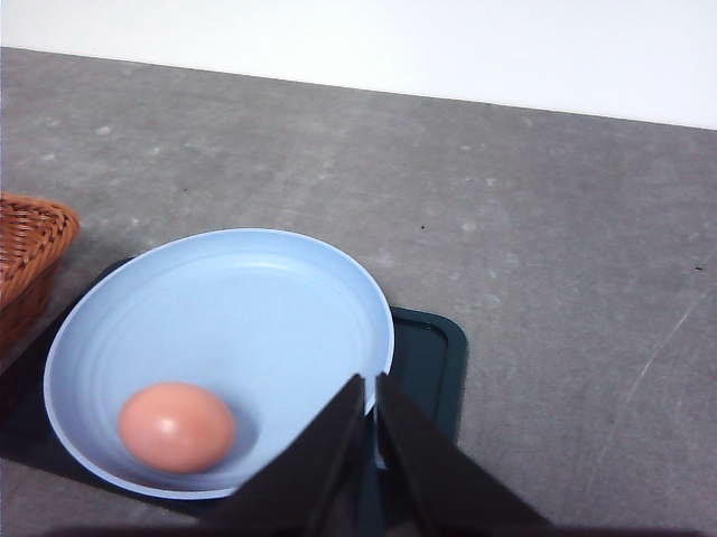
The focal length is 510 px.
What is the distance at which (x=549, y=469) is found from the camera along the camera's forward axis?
27.9 centimetres

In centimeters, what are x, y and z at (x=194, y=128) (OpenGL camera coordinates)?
(-19.7, 15.8, -57.7)

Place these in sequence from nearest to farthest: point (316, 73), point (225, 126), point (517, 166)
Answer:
1. point (517, 166)
2. point (225, 126)
3. point (316, 73)

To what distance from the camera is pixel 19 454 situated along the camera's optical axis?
0.892 ft

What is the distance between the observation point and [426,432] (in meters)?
0.091

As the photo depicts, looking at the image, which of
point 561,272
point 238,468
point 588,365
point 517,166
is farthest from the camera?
point 517,166

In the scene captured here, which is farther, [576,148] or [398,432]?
[576,148]

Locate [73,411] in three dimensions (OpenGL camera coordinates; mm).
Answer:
(-159, -78, -275)

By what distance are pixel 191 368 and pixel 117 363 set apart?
0.147 ft

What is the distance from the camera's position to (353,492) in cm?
8.9

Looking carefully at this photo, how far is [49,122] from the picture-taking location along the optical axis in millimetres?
576

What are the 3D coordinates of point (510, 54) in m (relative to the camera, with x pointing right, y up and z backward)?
(0.171, 0.257, -0.614)

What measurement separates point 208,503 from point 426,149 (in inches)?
16.39

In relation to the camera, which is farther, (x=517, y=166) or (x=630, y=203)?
(x=517, y=166)

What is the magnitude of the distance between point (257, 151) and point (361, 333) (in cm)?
29.3

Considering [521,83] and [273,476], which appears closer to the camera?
[273,476]

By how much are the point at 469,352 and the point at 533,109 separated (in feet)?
1.393

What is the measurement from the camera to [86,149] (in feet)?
1.744

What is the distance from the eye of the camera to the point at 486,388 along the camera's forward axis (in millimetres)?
318

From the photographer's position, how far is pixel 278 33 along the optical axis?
659mm

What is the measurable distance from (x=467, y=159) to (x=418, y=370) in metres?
0.295

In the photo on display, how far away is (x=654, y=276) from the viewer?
0.405 meters

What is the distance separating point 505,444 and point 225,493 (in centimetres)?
15.4
